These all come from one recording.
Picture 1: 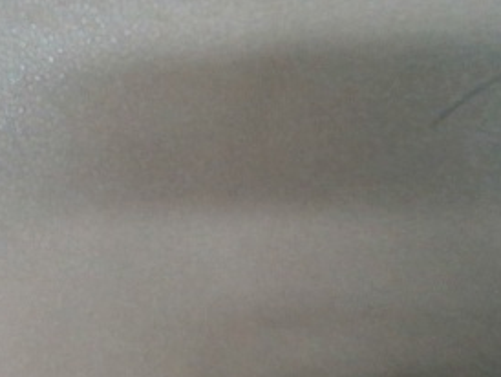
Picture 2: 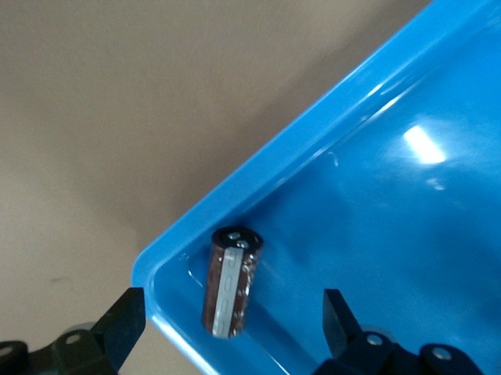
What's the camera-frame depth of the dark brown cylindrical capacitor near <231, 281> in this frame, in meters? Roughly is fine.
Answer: 0.16 m
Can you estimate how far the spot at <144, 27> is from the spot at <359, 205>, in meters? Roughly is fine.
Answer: 0.15 m
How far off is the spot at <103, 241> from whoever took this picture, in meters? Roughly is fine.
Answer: 0.21 m
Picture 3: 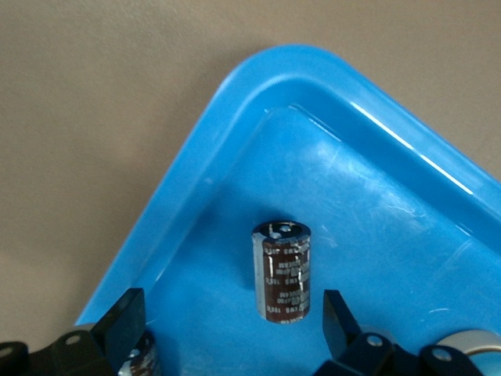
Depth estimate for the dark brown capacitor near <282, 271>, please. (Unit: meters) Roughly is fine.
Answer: 0.14 m
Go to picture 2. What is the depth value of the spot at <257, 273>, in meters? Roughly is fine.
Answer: 0.19 m
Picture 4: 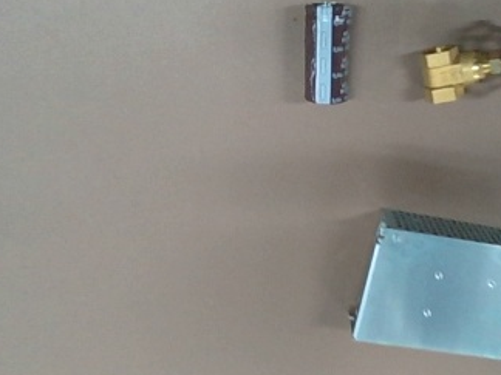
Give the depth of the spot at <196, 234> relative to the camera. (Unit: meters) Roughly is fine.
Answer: 0.47 m
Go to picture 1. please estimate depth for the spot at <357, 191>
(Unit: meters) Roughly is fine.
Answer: 0.15 m
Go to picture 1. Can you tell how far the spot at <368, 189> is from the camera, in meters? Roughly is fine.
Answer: 0.15 m
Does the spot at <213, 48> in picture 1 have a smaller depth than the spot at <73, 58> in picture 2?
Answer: Yes
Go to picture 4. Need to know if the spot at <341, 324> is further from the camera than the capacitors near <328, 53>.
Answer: Yes
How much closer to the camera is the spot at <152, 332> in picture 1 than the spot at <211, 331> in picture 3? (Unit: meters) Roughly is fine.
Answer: 0.03 m
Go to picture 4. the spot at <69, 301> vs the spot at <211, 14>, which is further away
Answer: The spot at <69, 301>
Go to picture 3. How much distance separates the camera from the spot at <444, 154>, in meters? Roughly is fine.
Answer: 0.13 m
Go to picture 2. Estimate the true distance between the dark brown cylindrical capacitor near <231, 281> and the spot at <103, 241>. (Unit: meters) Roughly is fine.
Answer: 0.10 m
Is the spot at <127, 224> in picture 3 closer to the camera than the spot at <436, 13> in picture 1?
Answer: No
